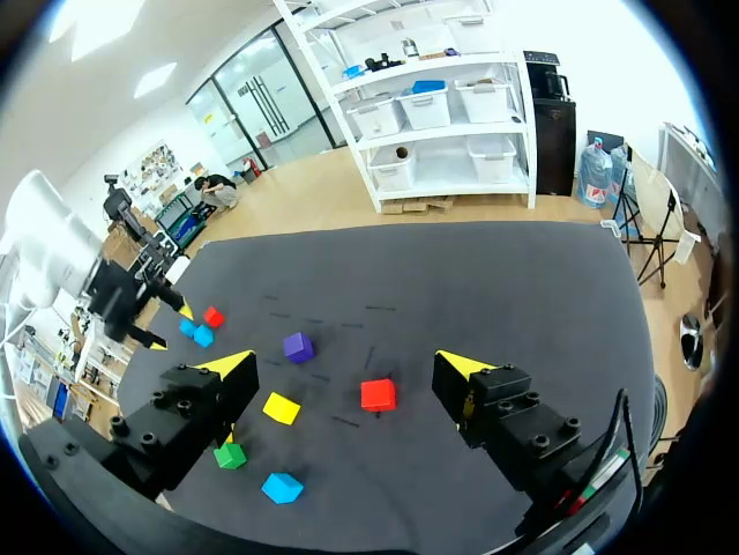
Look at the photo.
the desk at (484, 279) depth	0.30 m
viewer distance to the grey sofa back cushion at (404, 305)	grey sofa back cushion not visible
